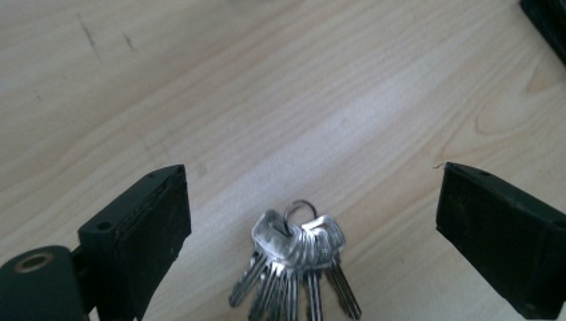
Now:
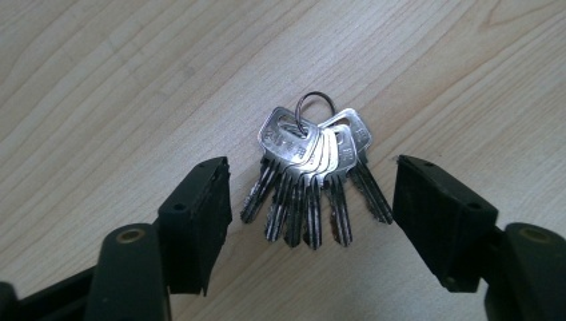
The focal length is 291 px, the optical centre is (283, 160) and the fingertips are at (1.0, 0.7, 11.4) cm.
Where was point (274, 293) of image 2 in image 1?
out of view
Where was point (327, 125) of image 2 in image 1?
[309, 228]
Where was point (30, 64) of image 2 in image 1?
[77, 153]
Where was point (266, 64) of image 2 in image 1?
[264, 172]
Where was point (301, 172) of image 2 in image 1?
[284, 266]
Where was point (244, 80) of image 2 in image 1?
[246, 184]
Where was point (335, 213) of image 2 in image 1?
[311, 305]
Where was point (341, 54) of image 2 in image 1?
[325, 169]
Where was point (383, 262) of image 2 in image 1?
out of view
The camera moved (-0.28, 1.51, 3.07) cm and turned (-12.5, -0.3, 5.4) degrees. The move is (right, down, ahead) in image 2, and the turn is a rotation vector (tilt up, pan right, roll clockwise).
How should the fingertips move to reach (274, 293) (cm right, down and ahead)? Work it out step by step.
Same point in image 1: out of view, so can't triangulate
Estimated depth ≈ 12.7 cm
Right of the camera = (x − centre x) × depth ÷ focal length = (274 − 283) × 12.7 ÷ 291 = -0.4 cm
Down from the camera = (y − centre y) × depth ÷ focal length = (293 − 160) × 12.7 ÷ 291 = 5.8 cm
Offset = (right, down, depth) − fingertips = (-0.4, 5.8, 12.7) − (1.0, 0.7, 11.4) = (-1.4, 5.1, 1.3) cm
Between the fingers? no
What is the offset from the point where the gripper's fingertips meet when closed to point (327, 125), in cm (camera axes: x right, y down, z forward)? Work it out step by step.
Same point in image 1: (309, 228)
Lens distortion: small
Without the rotation = (309, 228) rotated by (12.5, 0.3, -5.4) degrees = (313, 161)
Disparity in y = 161 − 125 = 36 px
Pixels from centre = 161 − 160 = 1 px
Depth = (focal length × move down − pixels from centre × move ahead) ÷ disparity = (291 × 1.51 − 1 × 3.07) ÷ 36 = (439.41 − 3.07) ÷ 36 = 436.34 ÷ 36 = 12.1 cm
Right of the camera = (x − centre x) × depth ÷ focal length = (327 − 283) × 12.1 ÷ 291 = 1.8 cm
Down from the camera = (y − centre y) × depth ÷ focal length = (125 − 160) × 12.1 ÷ 291 = -1.5 cm
Offset = (right, down, depth) − fingertips = (1.8, -1.5, 12.1) − (1.0, 0.7, 11.4) = (0.8, -2.2, 0.7) cm
Between the fingers? no
